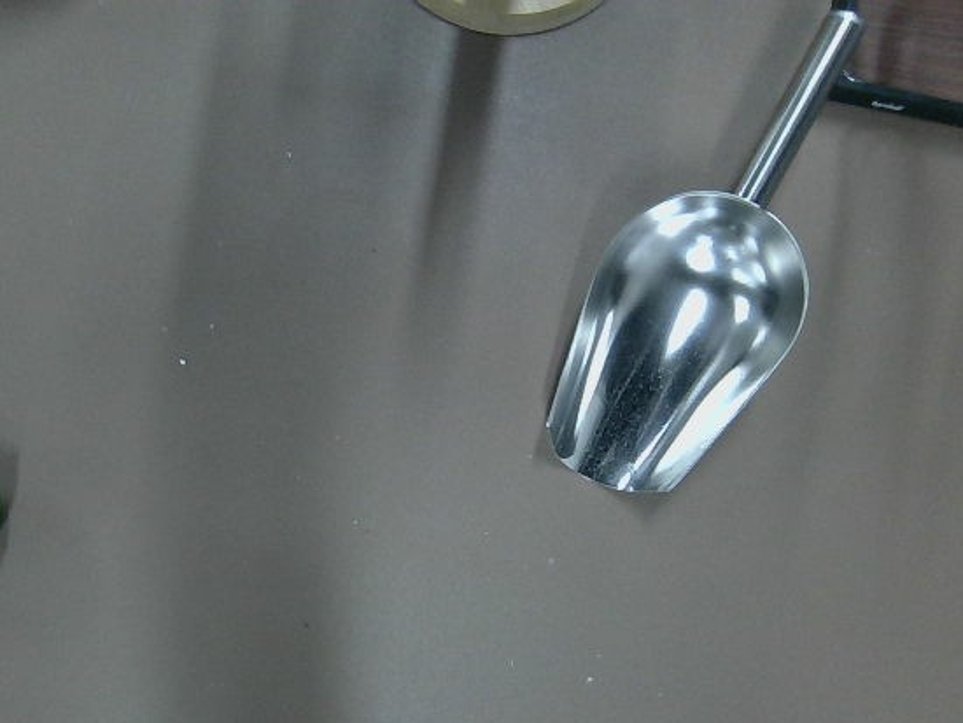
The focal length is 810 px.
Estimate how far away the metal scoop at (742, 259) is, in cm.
38.5
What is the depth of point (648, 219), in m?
0.39
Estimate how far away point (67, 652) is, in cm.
41.3
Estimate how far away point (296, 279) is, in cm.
41.5
